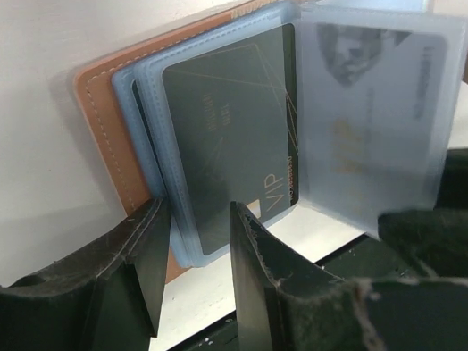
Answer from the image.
In this picture, the black credit card at pixel (231, 86) is left of the gripper or right? Right
Depth estimate for the black credit card at pixel (231, 86), please. 0.136 meters
